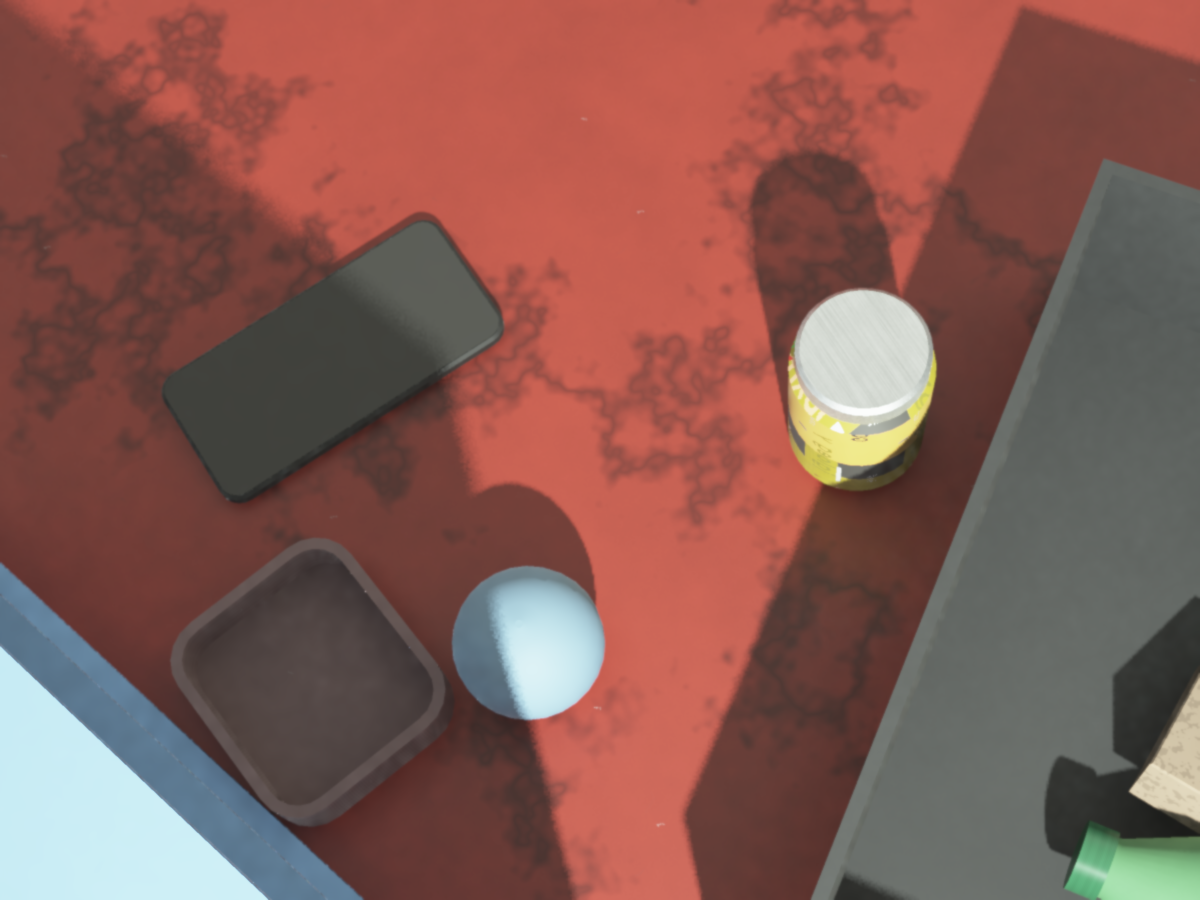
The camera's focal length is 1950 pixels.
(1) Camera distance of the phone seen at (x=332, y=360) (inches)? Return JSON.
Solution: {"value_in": 36.8}
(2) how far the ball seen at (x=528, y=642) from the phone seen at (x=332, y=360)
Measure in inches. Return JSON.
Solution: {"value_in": 7.7}
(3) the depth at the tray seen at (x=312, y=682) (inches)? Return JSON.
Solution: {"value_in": 35.0}
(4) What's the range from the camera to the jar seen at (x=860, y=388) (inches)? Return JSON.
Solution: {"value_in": 31.8}
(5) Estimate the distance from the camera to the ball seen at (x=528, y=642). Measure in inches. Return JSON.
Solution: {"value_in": 32.3}
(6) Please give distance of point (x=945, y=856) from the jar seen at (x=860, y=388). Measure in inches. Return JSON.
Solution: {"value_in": 8.1}
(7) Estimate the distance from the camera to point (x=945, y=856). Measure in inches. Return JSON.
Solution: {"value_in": 33.0}
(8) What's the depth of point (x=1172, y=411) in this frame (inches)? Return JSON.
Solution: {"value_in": 35.2}
